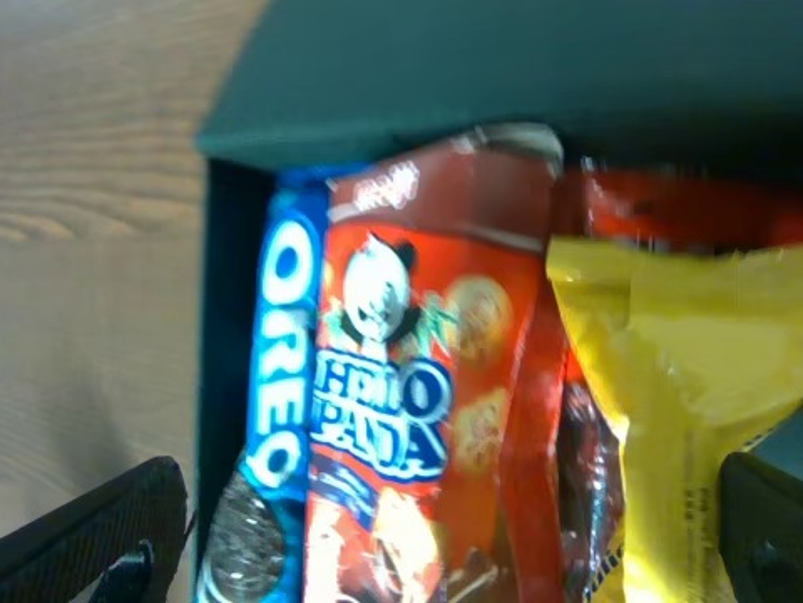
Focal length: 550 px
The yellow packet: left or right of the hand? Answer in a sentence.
Aligning the TCP with the yellow packet requires a shift to the right.

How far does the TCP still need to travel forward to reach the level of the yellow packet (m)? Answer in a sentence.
In the gripper's forward direction, the gap from the tips to the yellow packet measures 0.019 m.

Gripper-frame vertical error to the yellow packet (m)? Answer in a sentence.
Relative to where the jaws point in the wrist view, the yellow packet is 0.022 m up.

